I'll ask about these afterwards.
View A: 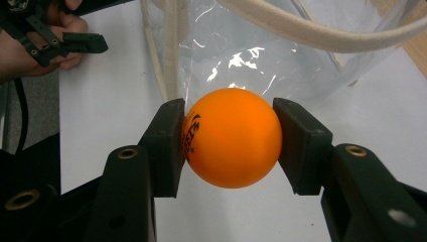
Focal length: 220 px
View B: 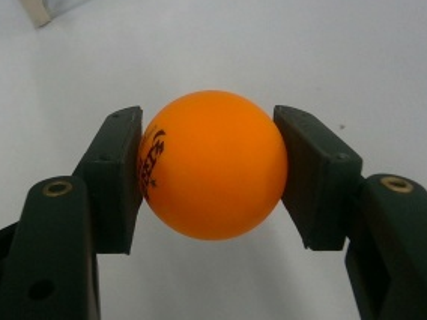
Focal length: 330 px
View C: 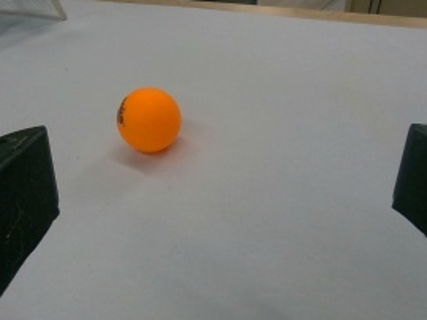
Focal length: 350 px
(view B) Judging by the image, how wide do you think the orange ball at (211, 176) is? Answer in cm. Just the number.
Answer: 4.1
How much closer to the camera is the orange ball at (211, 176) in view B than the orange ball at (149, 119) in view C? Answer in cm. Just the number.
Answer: 12.1
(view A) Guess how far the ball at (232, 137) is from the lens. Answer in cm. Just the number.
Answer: 8.3
